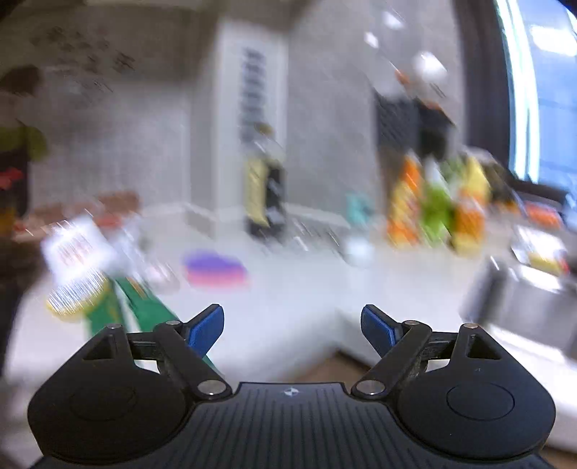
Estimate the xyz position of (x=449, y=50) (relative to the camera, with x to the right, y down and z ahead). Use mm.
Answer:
(468, -582, 539)

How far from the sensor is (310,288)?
0.413m

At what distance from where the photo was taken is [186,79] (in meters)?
0.635

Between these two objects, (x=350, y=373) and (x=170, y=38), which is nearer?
(x=350, y=373)

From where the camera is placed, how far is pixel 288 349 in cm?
29.1

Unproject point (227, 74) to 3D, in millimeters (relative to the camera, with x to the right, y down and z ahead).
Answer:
(-155, -407, 537)

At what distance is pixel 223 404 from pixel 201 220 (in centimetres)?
65.2

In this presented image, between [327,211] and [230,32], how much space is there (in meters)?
0.517

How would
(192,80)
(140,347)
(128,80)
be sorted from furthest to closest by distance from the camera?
1. (192,80)
2. (128,80)
3. (140,347)

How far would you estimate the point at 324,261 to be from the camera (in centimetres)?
52.2

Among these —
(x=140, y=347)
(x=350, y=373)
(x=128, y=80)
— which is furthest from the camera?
(x=128, y=80)

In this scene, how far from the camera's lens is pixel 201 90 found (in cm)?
58.3

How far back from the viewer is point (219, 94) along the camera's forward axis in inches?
21.33

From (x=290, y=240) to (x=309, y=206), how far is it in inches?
3.99

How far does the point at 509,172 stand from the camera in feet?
2.025

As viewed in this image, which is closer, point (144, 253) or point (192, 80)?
point (144, 253)

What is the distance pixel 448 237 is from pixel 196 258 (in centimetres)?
58.5

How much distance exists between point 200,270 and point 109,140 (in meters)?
0.490

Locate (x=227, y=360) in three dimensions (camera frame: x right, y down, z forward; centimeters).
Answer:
(-6.6, 11.6, 25.0)

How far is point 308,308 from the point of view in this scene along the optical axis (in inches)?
14.05

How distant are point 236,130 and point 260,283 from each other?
1.267 ft

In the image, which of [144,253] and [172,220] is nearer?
[144,253]

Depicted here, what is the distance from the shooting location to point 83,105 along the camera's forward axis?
1.520ft
